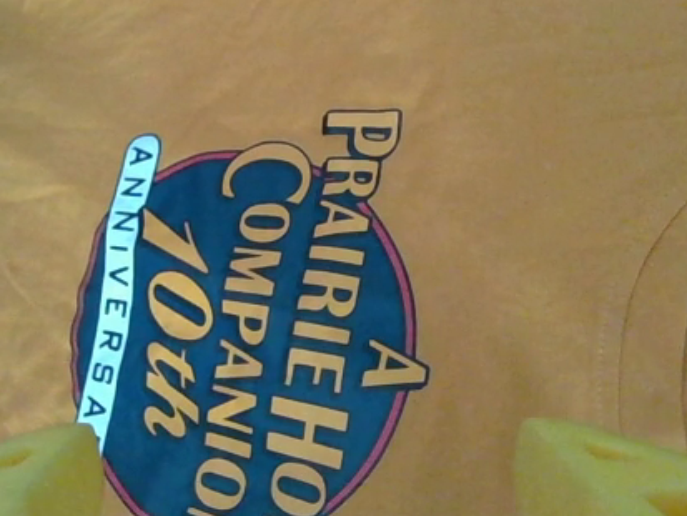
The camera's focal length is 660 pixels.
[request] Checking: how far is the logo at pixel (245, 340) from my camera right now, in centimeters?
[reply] approx. 26.4 cm
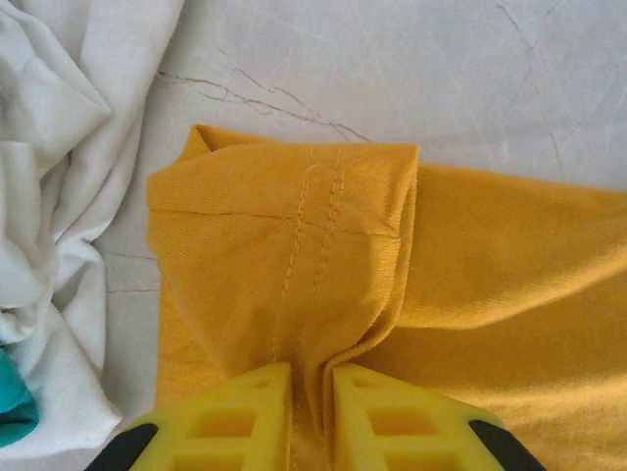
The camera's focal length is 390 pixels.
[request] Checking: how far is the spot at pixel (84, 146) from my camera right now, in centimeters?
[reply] approx. 9.6 cm
